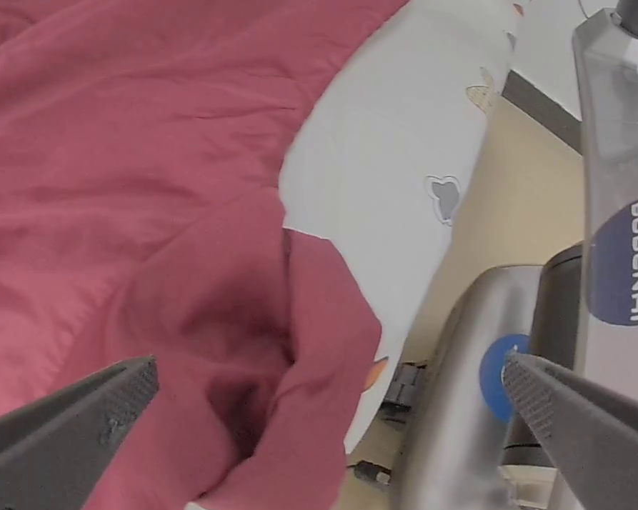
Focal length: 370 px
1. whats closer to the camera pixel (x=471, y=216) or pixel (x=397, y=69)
Pixel (x=397, y=69).
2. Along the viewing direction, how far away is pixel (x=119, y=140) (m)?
0.191 m.
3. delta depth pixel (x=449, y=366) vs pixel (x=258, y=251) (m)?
0.207 m.
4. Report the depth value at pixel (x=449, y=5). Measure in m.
0.396 m.
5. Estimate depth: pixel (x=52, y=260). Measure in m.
0.149 m.
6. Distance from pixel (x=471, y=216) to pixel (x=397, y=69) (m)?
0.546 m.
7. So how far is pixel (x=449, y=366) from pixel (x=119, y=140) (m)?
0.354 m.
